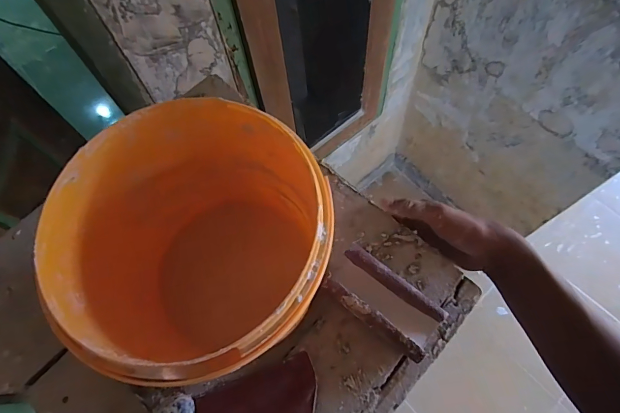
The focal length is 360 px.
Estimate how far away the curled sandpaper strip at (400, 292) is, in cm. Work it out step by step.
Endpoints: (325, 275), (425, 352)
True size ≈ 11.0 cm
Size in the image = sqrt((425 - 325)^2 + (352 - 275)^2) = 126 px
Distance from the camera = focal length * true size / size in the image = 360 * 11.0 / 126 = 31.4 cm
